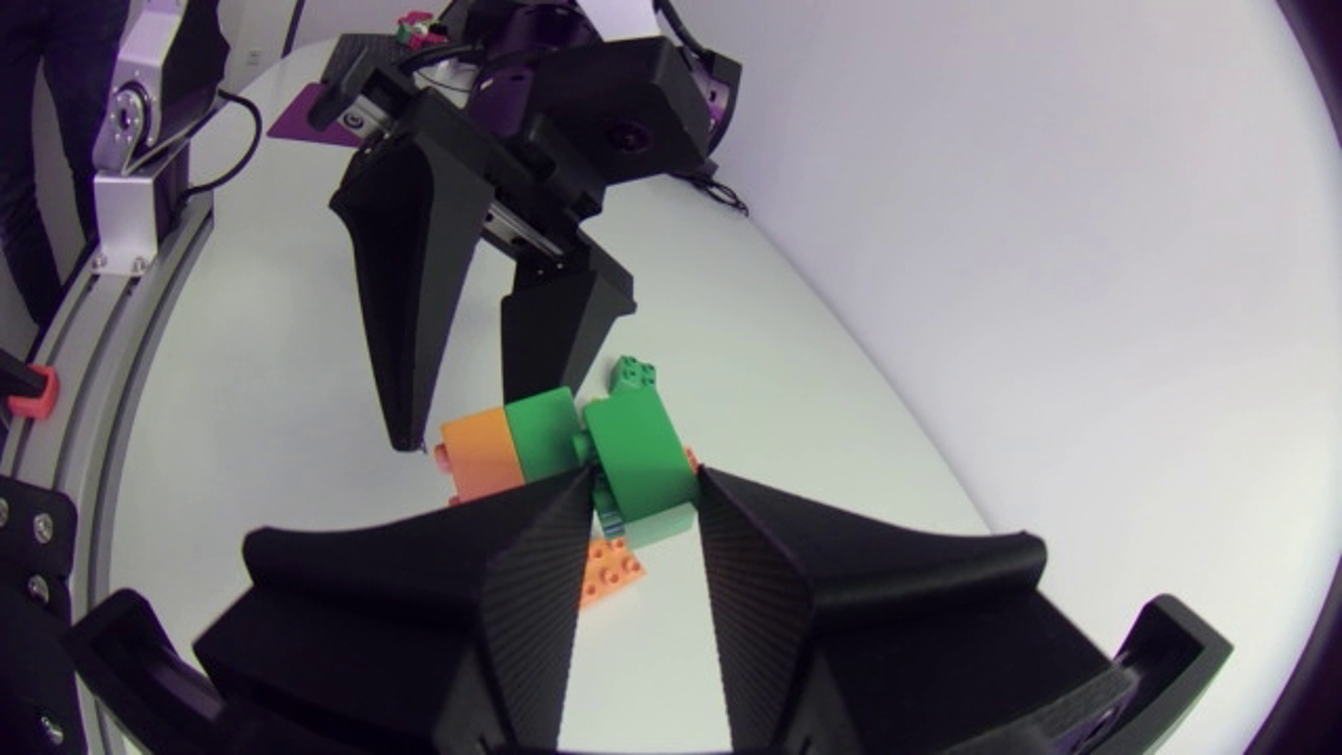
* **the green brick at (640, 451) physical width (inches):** 0.8
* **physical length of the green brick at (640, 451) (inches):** 1.3
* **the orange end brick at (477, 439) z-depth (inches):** 5.4
